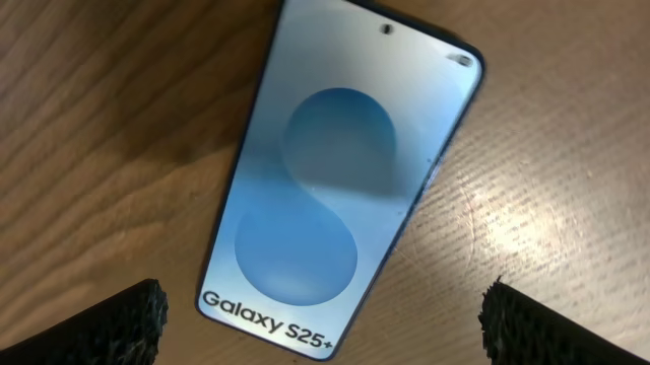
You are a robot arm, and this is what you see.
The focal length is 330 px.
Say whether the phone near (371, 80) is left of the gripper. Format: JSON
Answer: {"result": false}
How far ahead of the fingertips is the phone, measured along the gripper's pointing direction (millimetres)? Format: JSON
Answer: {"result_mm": 53}
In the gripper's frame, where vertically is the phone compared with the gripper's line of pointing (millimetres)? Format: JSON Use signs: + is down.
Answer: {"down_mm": -53}
